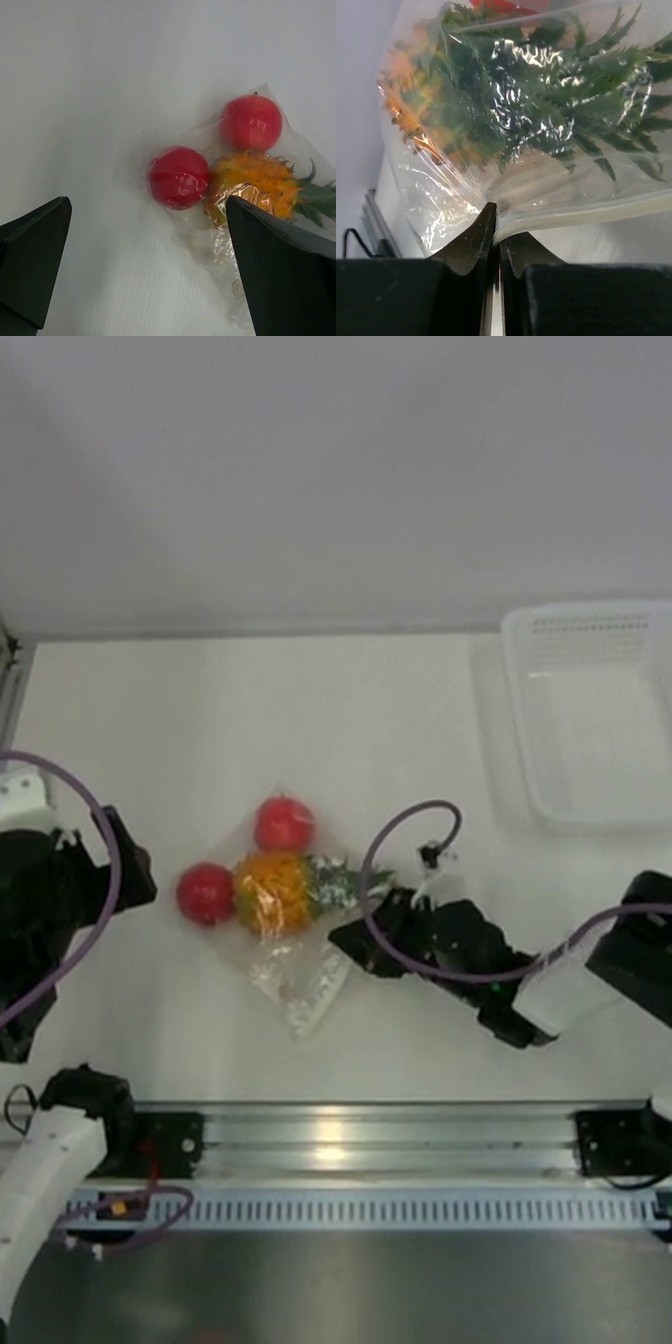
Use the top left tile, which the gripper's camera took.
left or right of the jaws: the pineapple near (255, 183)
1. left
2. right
2.
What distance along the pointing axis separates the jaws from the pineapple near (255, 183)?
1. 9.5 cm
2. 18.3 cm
1.
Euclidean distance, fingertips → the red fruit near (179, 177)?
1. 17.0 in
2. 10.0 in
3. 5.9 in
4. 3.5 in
3.
